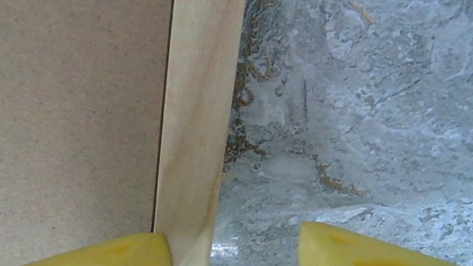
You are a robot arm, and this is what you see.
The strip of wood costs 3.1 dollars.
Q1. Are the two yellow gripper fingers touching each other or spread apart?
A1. Spread apart

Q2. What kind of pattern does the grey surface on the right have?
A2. Mottled, stone-like pattern

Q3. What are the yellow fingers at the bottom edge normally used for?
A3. Gripping and holding objects

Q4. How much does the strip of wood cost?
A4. The strip of wood costs 3.1 dollars.

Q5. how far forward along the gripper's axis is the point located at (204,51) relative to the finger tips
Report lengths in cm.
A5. Along the tool axis, the point located at (204,51) sits beyond the tool tip by 1.6cm.

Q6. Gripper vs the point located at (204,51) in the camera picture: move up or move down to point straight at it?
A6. In the wrist camera image, pointing straight at the point located at (204,51) requires the gripper to move up.

